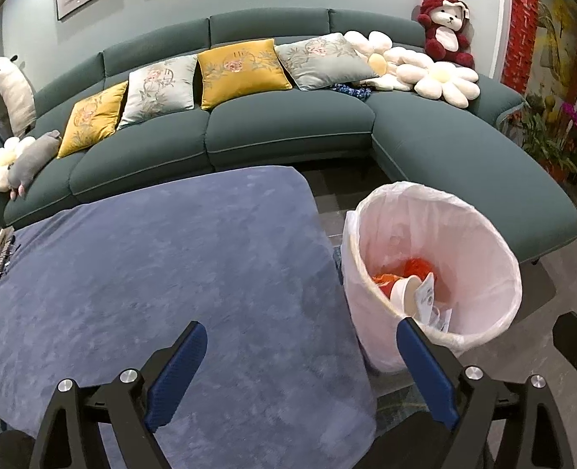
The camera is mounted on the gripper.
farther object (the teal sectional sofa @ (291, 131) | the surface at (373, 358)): the teal sectional sofa @ (291, 131)
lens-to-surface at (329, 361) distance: 27.6cm
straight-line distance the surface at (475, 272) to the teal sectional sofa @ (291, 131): 83.0cm
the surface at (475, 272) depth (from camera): 33.5cm
